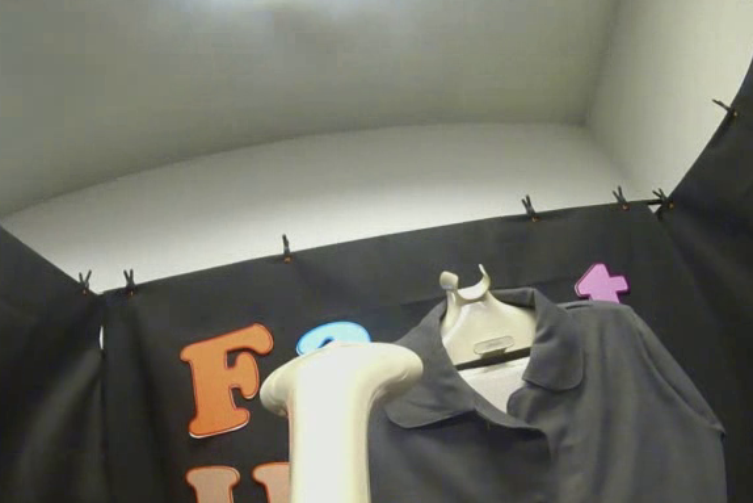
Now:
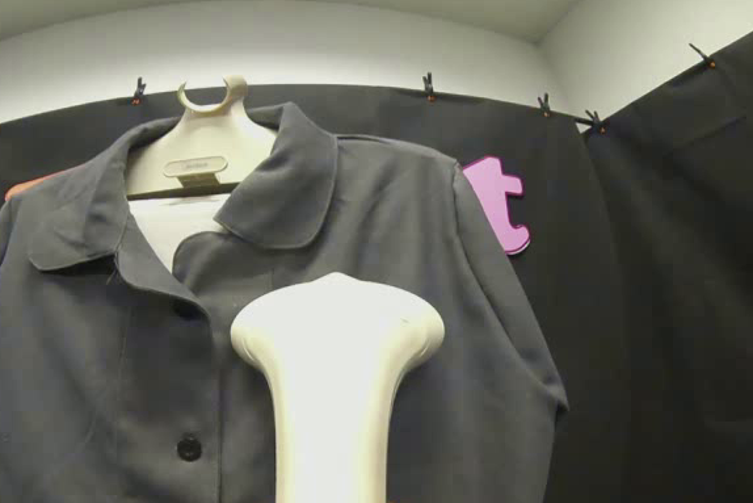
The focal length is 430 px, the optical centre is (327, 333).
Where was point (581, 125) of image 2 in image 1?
[653, 206]
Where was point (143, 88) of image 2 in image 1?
[289, 245]
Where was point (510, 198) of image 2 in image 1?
[622, 296]
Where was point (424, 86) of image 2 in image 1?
[525, 208]
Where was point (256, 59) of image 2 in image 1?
[359, 199]
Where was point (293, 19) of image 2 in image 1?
[376, 153]
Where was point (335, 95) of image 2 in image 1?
[459, 234]
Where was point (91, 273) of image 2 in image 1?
[452, 425]
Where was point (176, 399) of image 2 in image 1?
[529, 486]
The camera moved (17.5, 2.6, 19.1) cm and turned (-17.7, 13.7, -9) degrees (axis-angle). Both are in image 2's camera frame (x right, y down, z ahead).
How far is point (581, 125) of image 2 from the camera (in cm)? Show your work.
Same point in image 1: (653, 206)
Lens distortion: too large to triangulate
Estimated depth: about 101.9 cm
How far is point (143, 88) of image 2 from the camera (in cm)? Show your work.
Same point in image 1: (289, 245)
Lens distortion: too large to triangulate
Estimated depth: about 92.8 cm
